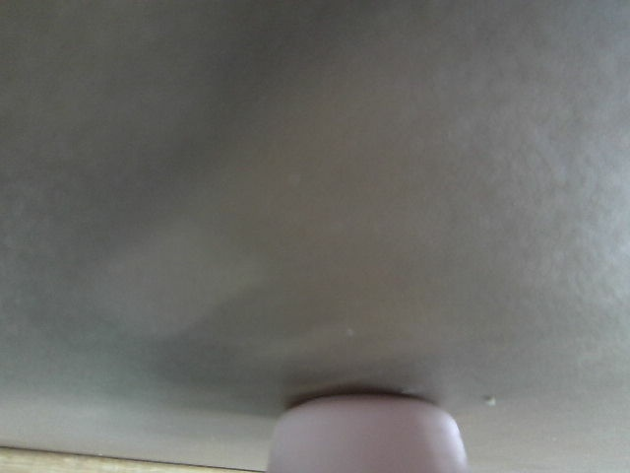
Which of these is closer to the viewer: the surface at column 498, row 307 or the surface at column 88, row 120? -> The surface at column 88, row 120
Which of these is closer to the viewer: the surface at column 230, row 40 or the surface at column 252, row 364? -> The surface at column 230, row 40
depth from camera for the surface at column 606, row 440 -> Around 19.9 cm
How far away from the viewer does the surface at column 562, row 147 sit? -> Around 4.4 cm
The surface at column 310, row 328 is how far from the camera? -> Around 8.6 cm
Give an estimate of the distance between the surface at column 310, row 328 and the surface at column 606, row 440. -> Around 18.6 cm
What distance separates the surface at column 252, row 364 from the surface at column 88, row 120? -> Around 7.6 cm
